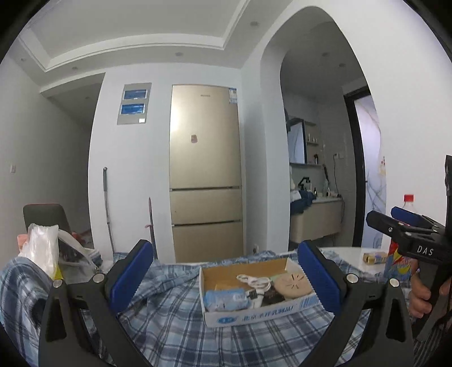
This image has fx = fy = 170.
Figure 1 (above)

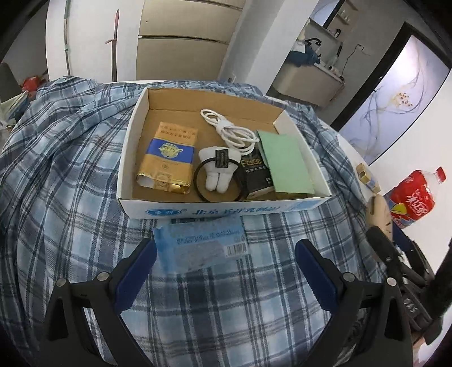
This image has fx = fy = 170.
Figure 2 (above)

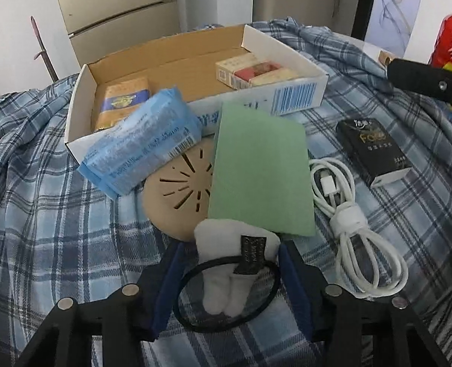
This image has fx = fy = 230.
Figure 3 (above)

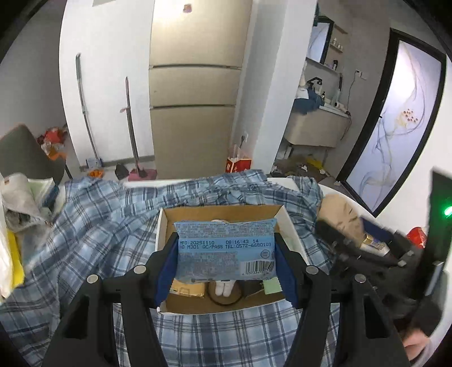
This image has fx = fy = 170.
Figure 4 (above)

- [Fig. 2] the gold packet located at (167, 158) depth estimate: 0.17 m
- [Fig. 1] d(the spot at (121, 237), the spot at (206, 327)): 1.62 m
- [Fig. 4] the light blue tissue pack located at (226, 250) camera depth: 0.11 m
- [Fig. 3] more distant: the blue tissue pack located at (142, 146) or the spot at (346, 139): the spot at (346, 139)
